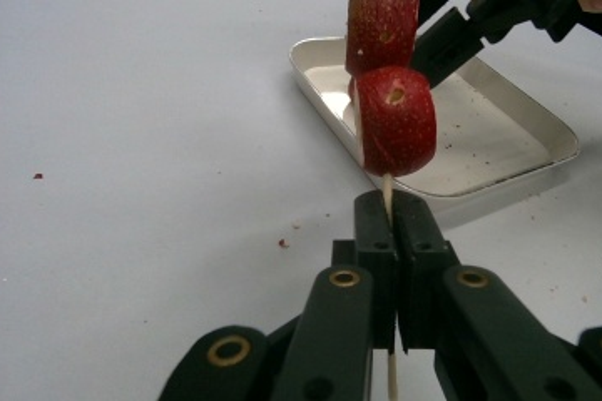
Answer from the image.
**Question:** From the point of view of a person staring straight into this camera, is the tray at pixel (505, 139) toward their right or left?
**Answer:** Left

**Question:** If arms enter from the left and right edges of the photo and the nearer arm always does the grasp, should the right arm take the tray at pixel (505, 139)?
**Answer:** Yes

